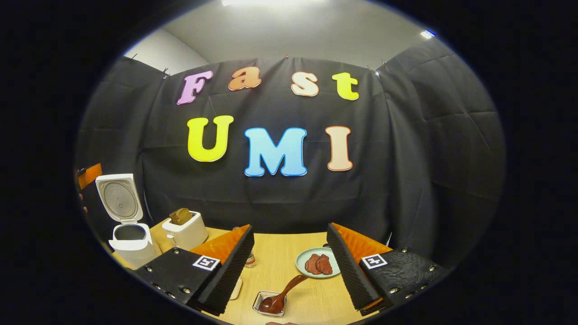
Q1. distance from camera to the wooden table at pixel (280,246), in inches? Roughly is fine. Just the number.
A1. 23

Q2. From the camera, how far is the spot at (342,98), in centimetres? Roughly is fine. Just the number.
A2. 86

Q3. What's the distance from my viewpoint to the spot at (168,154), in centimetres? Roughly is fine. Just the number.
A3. 71

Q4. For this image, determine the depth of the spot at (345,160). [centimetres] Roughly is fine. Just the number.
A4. 83

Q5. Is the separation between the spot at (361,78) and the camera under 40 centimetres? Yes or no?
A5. no

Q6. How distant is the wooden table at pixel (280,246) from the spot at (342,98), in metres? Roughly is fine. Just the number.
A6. 1.08

